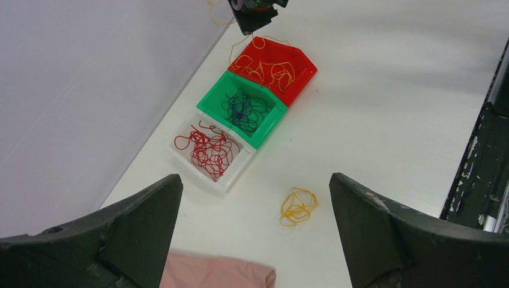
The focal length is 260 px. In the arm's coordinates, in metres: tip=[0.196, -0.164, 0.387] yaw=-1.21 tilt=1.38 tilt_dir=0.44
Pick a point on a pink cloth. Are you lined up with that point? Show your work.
Pink cloth: pixel (191, 272)
Where the gripper would land if lowered vertically: (334, 246)
Offset right in the image ≈ -0.273 m
Offset up in the image ≈ -0.039 m
Image right, in the arm's axes = (cos(yaw), sin(yaw)) = (cos(-1.21), sin(-1.21)) = (0.353, -0.936)
Image up, in the arm's axes = (-sin(yaw), cos(yaw)) = (0.936, 0.353)
Move = offset right × image right + offset up × image up = -0.273 × (0.353, -0.936) + (-0.039) × (0.936, 0.353) = (-0.133, 0.242) m
Target = tip + move = (0.196, -0.164) + (-0.133, 0.242) = (0.063, 0.078) m
Distance to move = √((-0.133)² + 0.242²) = 0.276 m
Lined up (within 0.02 m)? 0.276 ≥ 0.02, so no
